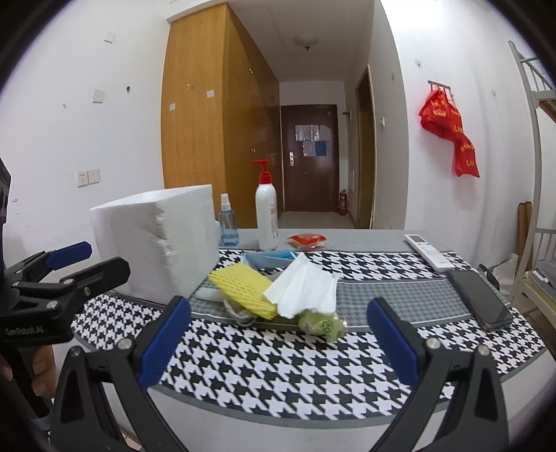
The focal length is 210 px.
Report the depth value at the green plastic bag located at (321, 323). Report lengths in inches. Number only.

8.1

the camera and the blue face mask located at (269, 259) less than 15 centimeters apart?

No

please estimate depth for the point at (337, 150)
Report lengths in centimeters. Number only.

352.6

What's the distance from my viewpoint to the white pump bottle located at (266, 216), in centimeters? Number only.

44.5

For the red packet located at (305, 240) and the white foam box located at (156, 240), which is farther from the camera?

red packet

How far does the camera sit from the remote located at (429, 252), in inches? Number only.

14.4

